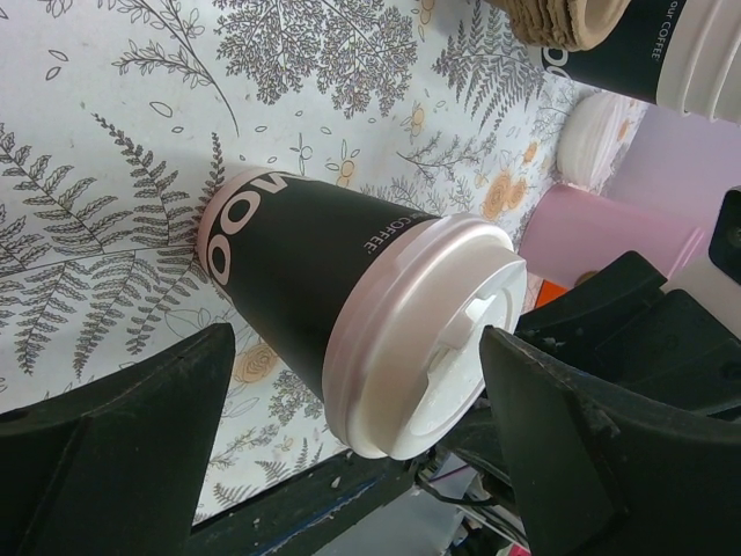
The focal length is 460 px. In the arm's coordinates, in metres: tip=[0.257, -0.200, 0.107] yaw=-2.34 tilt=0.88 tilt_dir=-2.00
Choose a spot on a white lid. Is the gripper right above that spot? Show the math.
White lid: pixel (402, 377)
Going straight down, the gripper lands at: (357, 337)
Gap right in the picture ~ -0.011 m, ignoring height (the point only appears right of the landing spot because of the viewpoint)
Gap up in the picture ~ 0.009 m, ignoring height (the point only appears below the landing spot because of the viewpoint)
Picture right, in the arm's axes = (cos(yaw), sin(yaw)) = (cos(-2.34), sin(-2.34)) = (-0.696, -0.718)
Picture up, in the arm's axes = (-sin(yaw), cos(yaw)) = (0.718, -0.696)
Move = gap right * picture right + gap up * picture up = -0.011 * (-0.696, -0.718) + 0.009 * (0.718, -0.696) = (0.014, 0.002) m
New position = tip + move = (0.257, -0.200) + (0.014, 0.002) = (0.271, -0.198) m
Distance to move = sqrt(0.014**2 + 0.002**2) = 0.014 m
Lined up (within 0.02 m)? 0.014 < 0.02, so yes
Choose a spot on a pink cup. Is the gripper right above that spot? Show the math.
Pink cup: pixel (580, 231)
Going straight down, the gripper lands at: (357, 337)
Gap right in the picture ~ 0.359 m
Gap up in the picture ~ -0.118 m, ignoring height (the point only appears above the landing spot because of the viewpoint)
Picture right, in the arm's axes = (cos(yaw), sin(yaw)) = (cos(-2.34), sin(-2.34)) = (-0.696, -0.718)
Picture up, in the arm's axes = (-sin(yaw), cos(yaw)) = (0.718, -0.696)
Move = gap right * picture right + gap up * picture up = 0.359 * (-0.696, -0.718) + (-0.118) * (0.718, -0.696) = (-0.335, -0.176) m
New position = tip + move = (0.257, -0.200) + (-0.335, -0.176) = (-0.078, -0.376) m
Distance to move = sqrt((-0.335)**2 + (-0.176)**2) = 0.378 m
Lined up (within 0.02 m)? 0.378 >= 0.02, so no
